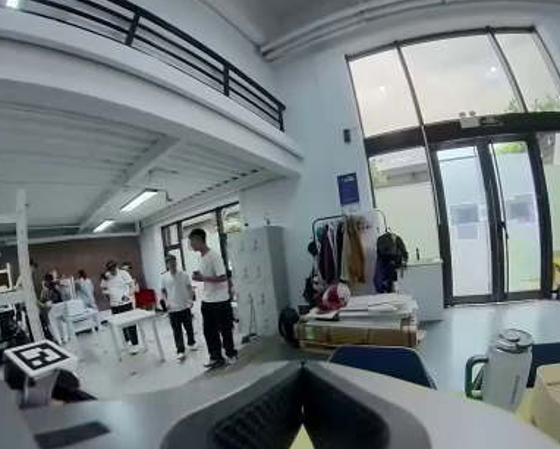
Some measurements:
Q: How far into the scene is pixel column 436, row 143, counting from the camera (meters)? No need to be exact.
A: 2.8 metres.
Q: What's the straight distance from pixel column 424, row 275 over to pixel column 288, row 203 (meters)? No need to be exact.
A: 2.4 metres.
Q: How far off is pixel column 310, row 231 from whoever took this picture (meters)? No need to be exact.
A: 3.6 metres.
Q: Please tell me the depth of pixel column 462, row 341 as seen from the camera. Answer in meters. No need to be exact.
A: 1.6 metres.
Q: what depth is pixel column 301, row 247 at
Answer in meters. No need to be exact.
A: 3.6 metres.
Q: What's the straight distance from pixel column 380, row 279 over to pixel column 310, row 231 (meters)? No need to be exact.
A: 1.4 metres.
